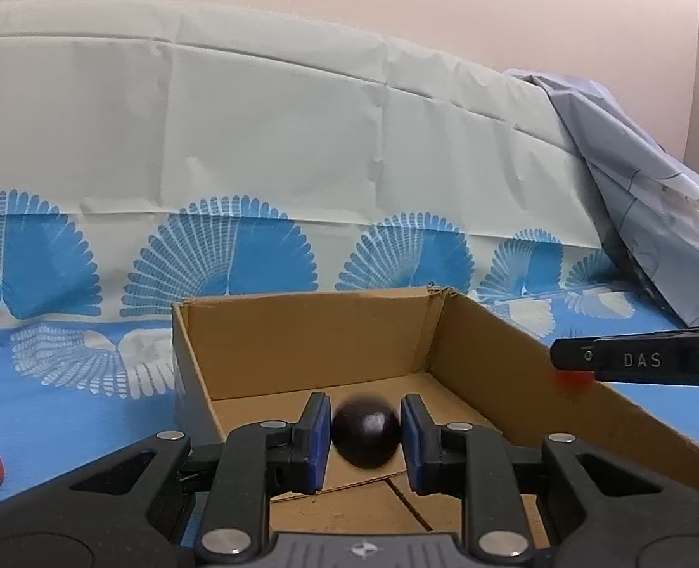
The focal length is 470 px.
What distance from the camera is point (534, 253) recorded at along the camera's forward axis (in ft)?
2.98

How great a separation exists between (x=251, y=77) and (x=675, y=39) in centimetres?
180.6

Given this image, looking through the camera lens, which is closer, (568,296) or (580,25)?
(568,296)

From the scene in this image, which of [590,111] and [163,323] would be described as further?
[590,111]

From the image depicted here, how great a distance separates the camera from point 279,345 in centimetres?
42.5

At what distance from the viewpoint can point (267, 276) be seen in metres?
0.64

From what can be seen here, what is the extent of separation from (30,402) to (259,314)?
0.26 meters

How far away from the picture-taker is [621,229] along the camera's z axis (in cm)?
101.0

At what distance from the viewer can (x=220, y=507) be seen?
6.8 centimetres

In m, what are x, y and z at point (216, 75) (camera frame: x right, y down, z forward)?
(-0.173, -0.269, 0.551)

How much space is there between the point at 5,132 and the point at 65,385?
30.1 cm

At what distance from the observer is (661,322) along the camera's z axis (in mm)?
855

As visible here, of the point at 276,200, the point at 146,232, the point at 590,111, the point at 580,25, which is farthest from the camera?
the point at 580,25

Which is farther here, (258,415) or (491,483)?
(258,415)

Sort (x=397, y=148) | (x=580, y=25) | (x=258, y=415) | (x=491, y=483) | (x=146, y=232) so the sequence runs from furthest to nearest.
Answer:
(x=580, y=25)
(x=397, y=148)
(x=146, y=232)
(x=258, y=415)
(x=491, y=483)

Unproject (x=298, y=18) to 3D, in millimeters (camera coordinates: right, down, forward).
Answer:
(-78, -386, 609)

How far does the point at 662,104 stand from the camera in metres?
1.42

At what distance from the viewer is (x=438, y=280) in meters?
0.79

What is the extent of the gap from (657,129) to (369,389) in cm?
164.5

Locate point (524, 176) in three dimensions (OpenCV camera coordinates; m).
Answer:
(0.340, -0.211, 0.863)

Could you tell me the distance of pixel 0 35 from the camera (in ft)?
1.30

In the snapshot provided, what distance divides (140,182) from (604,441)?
1.833 feet

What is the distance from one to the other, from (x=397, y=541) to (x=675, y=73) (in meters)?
2.10
